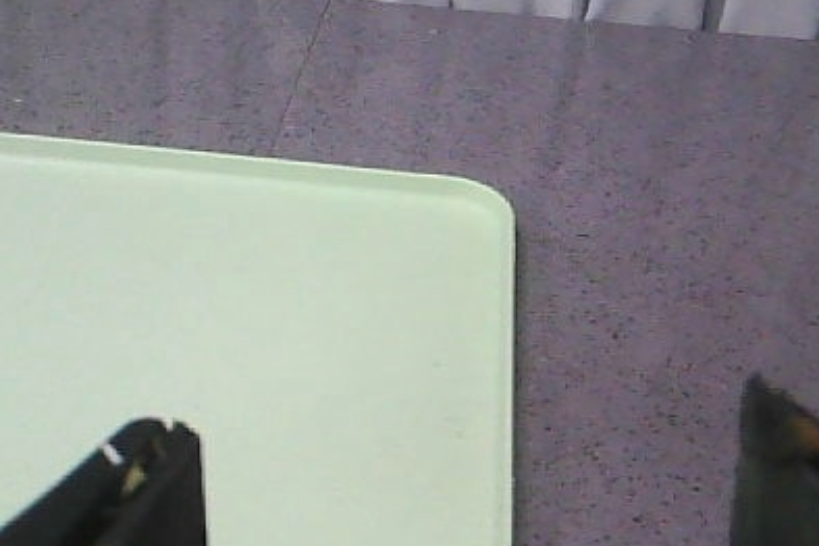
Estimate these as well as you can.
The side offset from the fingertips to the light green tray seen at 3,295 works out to 0.199 m left.
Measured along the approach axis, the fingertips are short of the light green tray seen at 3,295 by 0.312 m.
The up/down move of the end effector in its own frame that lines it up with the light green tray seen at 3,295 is 0.126 m down.
